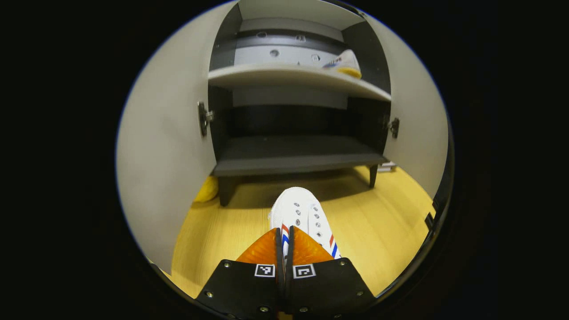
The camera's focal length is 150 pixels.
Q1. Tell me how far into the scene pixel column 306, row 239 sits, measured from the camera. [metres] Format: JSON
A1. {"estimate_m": 0.109}

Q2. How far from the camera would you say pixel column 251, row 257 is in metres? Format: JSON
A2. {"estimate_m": 0.080}

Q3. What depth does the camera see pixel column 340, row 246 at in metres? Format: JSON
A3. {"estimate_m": 0.255}

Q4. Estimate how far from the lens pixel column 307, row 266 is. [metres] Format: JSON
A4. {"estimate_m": 0.067}

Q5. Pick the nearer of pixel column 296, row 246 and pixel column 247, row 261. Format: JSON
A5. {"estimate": "pixel column 247, row 261"}

